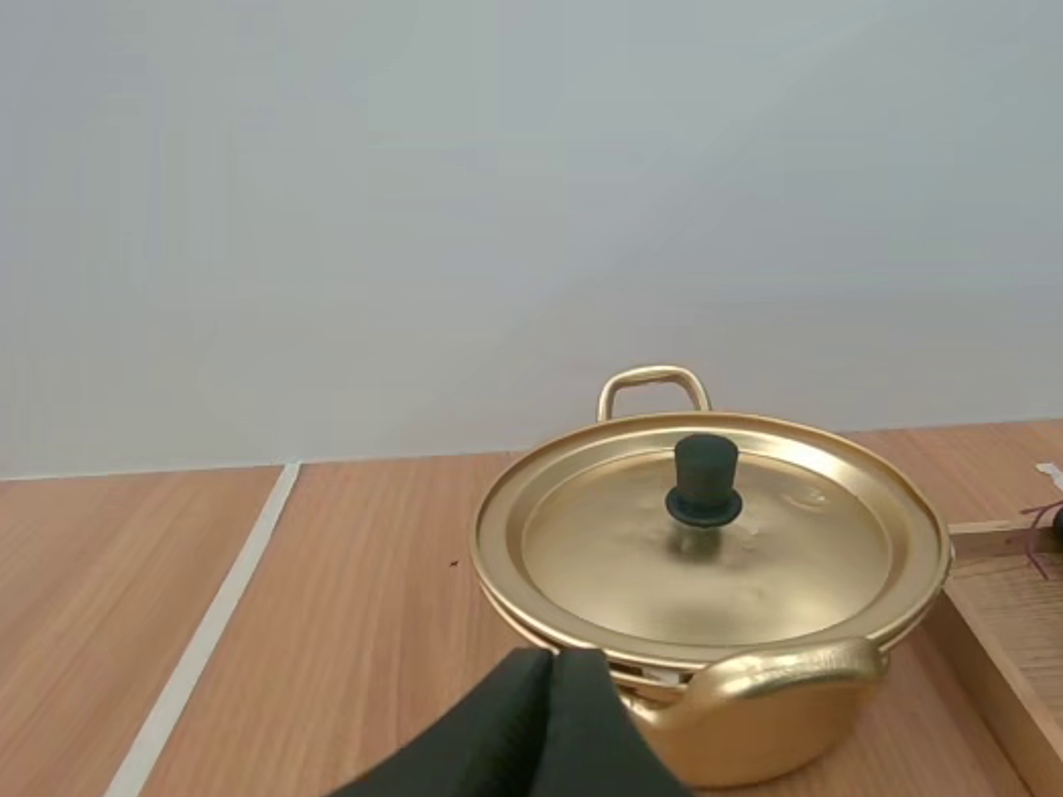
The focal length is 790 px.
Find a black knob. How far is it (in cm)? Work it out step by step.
Location: (706, 503)
Edge pixels: (704, 434), (704, 527)
Apparent size = 527 − 434 = 93 px
True size ≈ 3.3 cm
Depth = focal length × true size ÷ apparent size = 790 × 3.3 ÷ 93 = 28.0 cm
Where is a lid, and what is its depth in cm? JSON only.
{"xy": [643, 539], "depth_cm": 27.3}
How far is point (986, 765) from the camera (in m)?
0.280
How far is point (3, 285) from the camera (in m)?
0.408
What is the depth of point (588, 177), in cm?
41.3
